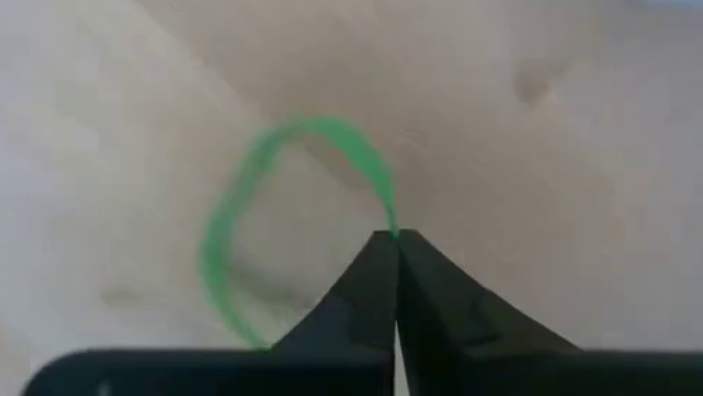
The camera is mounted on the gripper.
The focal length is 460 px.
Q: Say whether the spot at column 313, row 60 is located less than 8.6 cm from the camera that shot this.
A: No
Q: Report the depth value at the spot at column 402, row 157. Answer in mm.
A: About 115 mm.
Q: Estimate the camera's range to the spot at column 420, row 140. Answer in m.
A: 0.114 m, roughly.
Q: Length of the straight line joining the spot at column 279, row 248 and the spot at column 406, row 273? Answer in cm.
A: Somewhere around 4.7 cm.
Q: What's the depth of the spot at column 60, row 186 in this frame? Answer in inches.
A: 4.6 in, roughly.
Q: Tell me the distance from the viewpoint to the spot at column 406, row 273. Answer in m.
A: Its depth is about 0.084 m.
